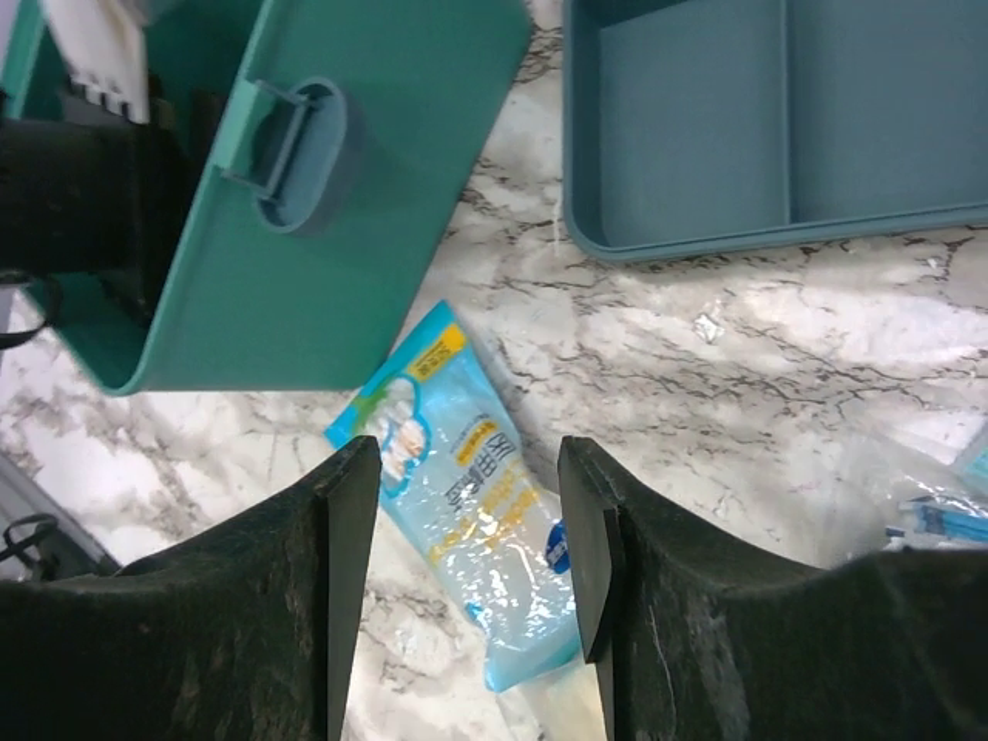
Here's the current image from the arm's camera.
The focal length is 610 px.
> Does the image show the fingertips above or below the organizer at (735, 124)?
Below
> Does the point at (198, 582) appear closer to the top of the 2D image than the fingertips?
No
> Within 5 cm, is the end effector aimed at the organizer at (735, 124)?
No
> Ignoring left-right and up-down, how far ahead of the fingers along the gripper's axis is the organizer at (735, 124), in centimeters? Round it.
13 cm
